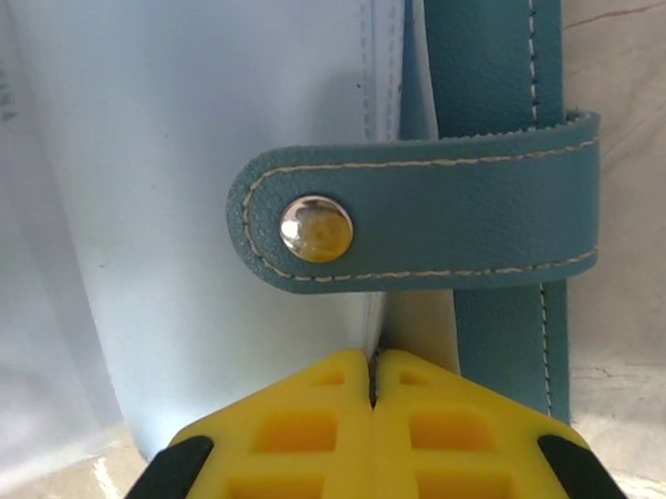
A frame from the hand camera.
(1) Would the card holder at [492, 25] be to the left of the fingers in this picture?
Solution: No
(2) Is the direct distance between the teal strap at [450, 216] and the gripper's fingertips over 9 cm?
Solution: No
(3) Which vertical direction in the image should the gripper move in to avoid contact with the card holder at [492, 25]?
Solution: down
